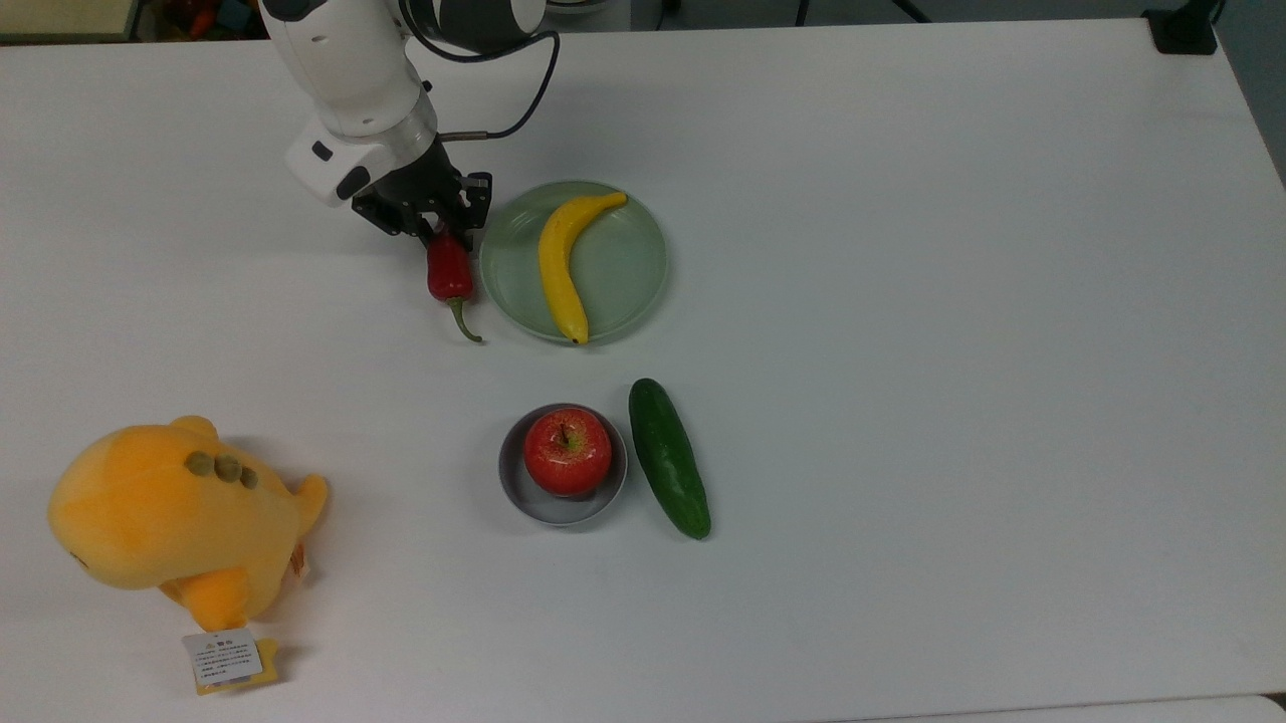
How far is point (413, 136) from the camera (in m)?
0.741
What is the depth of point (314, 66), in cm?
64.7
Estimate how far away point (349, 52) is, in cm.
64.4
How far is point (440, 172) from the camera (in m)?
0.809
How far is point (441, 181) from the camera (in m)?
0.816
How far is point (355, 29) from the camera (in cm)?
63.5
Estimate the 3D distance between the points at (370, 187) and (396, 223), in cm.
5.0
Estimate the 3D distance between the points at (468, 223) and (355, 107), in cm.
22.3
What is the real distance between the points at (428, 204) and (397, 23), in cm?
18.4
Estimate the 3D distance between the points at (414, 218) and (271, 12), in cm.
27.5
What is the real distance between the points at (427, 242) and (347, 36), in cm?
31.2
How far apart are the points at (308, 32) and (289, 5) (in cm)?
2.0
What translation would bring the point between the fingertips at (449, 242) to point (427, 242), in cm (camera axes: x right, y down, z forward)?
-1.9, 0.3, -1.9
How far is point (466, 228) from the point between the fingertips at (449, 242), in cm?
4.5
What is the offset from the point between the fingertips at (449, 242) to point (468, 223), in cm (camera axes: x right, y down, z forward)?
2.9, -1.3, -4.4
